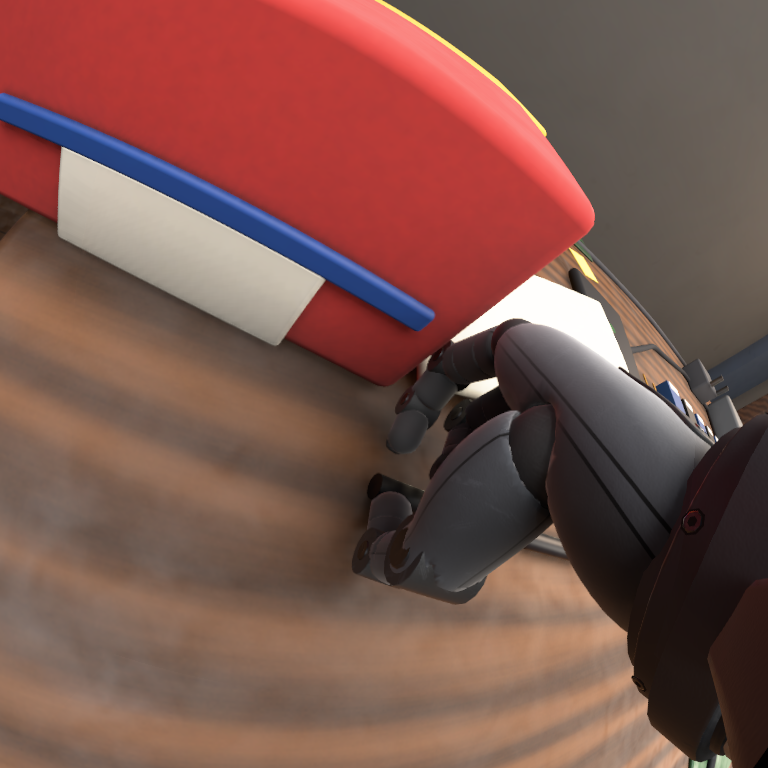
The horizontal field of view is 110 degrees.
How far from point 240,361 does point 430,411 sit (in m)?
0.086

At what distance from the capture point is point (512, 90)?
0.766m

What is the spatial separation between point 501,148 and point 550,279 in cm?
39.6

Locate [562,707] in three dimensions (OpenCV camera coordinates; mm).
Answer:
(106, 193, 166)

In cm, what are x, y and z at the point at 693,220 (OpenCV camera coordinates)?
(104.7, -55.3, 98.6)

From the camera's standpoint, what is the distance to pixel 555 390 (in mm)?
85

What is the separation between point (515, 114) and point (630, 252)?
4.387 feet

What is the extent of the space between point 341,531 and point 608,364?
0.116m

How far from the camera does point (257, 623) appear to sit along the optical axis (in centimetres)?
11.6

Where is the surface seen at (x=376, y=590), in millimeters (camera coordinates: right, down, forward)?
(-3, 84, 148)

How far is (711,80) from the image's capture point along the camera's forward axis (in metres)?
0.589

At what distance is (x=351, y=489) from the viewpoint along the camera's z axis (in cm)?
16.4

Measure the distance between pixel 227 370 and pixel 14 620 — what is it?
0.126 m

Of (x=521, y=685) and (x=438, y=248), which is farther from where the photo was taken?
(x=521, y=685)

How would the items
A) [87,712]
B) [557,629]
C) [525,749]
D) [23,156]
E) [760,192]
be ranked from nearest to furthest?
1. [87,712]
2. [23,156]
3. [525,749]
4. [557,629]
5. [760,192]

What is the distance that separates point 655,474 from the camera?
53 mm

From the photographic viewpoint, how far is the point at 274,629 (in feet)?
0.387

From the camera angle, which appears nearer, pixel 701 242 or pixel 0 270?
pixel 0 270

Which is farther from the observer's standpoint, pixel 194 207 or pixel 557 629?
pixel 557 629

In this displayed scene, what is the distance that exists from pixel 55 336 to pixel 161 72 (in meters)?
0.101

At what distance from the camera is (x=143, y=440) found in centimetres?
12.3

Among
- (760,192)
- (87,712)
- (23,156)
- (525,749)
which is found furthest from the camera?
(760,192)

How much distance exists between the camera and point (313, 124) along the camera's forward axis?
3.81 inches
